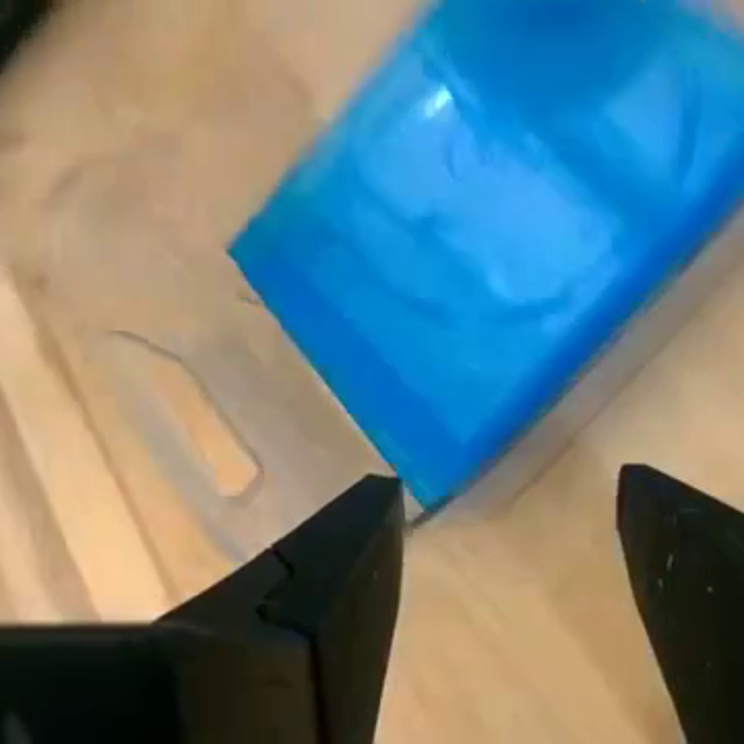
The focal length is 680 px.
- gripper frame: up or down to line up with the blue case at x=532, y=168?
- Up.
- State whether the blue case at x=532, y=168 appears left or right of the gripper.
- Right.
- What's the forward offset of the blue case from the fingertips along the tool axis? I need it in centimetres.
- 13.8 cm.
